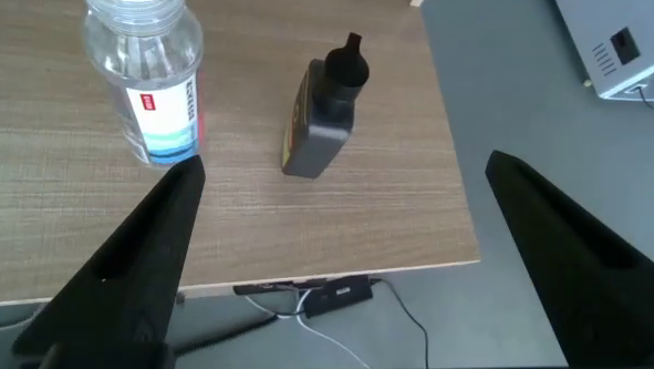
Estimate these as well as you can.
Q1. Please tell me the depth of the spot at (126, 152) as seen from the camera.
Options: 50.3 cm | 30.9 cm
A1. 30.9 cm

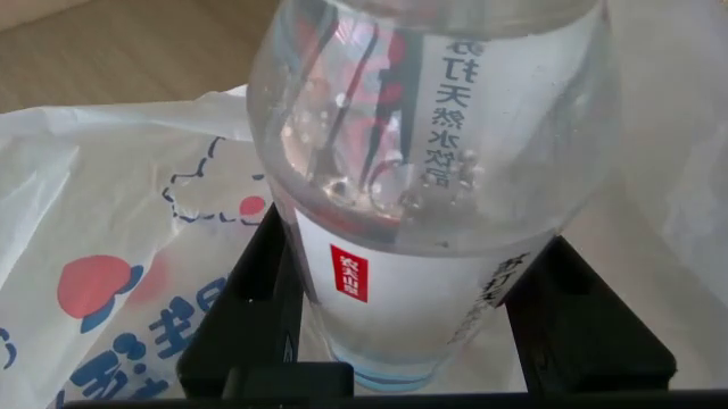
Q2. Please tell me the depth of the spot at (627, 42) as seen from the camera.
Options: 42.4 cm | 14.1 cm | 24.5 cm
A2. 24.5 cm

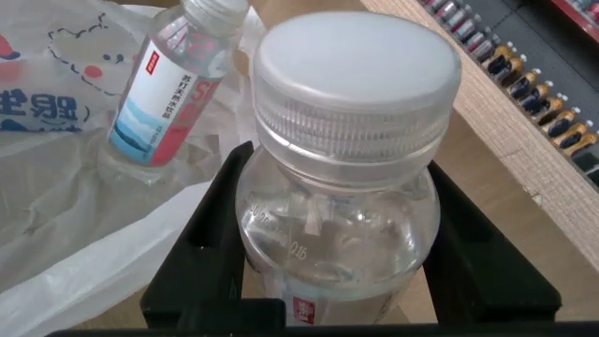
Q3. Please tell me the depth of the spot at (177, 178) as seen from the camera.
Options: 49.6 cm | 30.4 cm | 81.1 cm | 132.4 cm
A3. 30.4 cm

